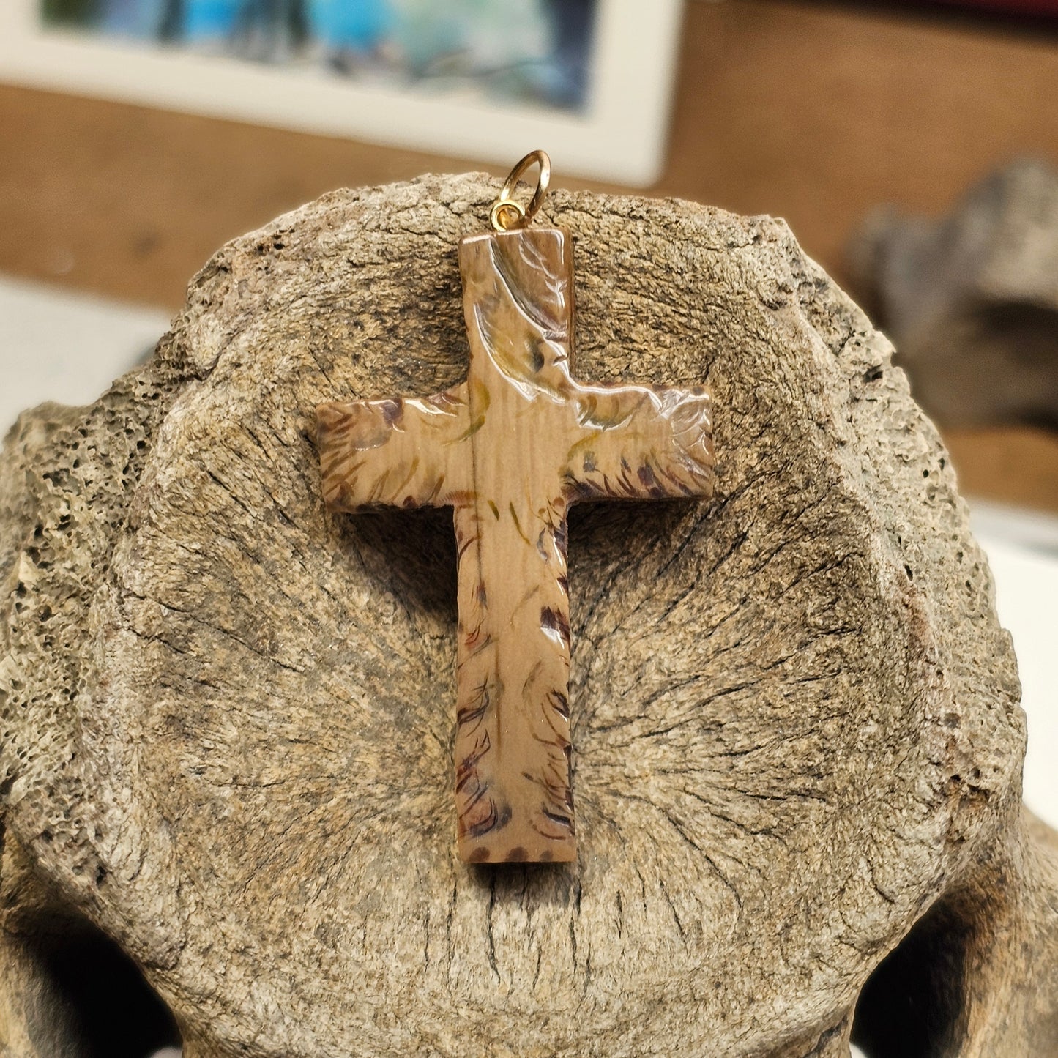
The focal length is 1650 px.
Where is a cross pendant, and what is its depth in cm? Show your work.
Position in the image: (514, 518)
Opposite edges: (509, 857), (520, 228)
Size in the image = sqrt((520 - 509)**2 + (857 - 228)**2) = 629 px
True size ~ 5.0 cm
Depth = focal length * true size / size in the image = 1650 * 5.0 / 629 = 13.1 cm
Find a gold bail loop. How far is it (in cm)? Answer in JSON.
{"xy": [515, 209], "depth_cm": 13.2}
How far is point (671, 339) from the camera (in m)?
0.14
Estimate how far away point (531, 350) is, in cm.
13.1
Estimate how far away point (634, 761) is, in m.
0.14
